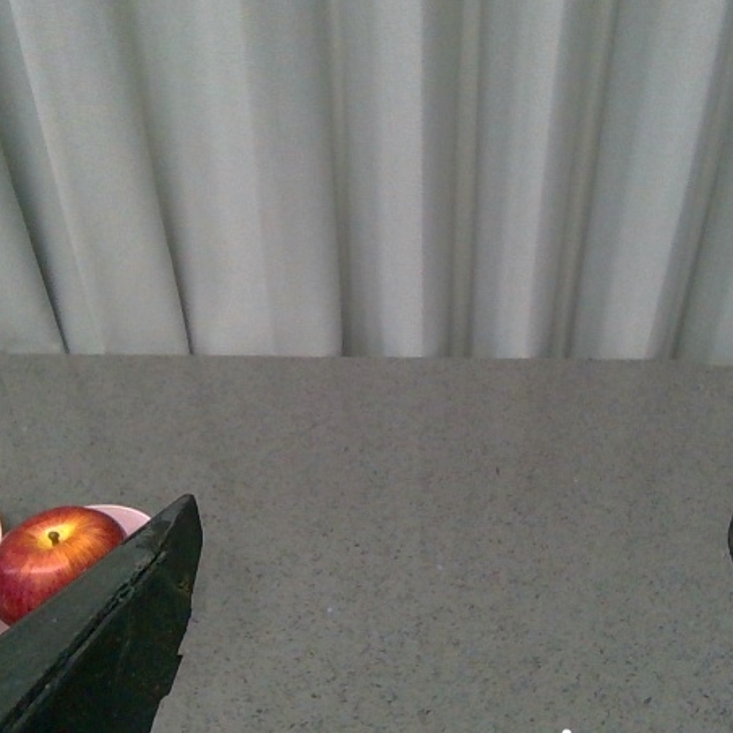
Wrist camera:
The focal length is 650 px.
The gripper must shift which way to line up with the apple seen at 62,540, left or right? left
Report the distance the apple seen at 62,540 lies ahead of the fingertips along the gripper's heading. roughly 19.5 centimetres
